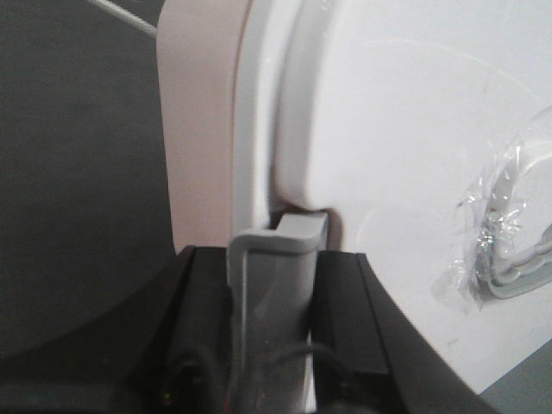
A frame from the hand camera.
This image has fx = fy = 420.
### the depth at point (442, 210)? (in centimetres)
about 16.9 centimetres

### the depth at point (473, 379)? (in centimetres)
about 27.0 centimetres

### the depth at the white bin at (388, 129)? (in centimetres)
about 13.0 centimetres

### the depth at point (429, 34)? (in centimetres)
about 12.2 centimetres

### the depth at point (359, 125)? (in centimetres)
about 11.8 centimetres

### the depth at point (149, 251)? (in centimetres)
about 43.8 centimetres

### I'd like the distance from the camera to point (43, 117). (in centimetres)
about 53.5 centimetres

